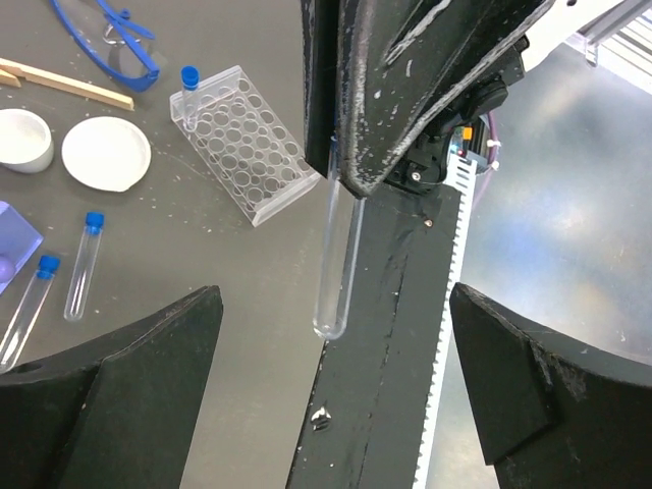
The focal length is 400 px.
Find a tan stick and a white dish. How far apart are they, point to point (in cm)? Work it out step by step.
Tan stick: pixel (42, 76), depth ~ 33.7 cm
White dish: pixel (105, 150), depth ~ 33.6 cm
Offset in the image plane ~ 8.4 cm
Depth offset = 33.7 - 33.6 = 0.1 cm
Straight-line distance = sqrt(offset in the image plane**2 + depth offset**2) = sqrt(8.4**2 + 0.1**2) = 8.4 cm
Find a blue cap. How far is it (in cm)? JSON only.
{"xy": [188, 71], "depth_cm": 30.3}
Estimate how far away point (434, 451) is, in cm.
38.0
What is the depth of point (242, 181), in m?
0.386
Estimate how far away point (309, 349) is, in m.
0.367
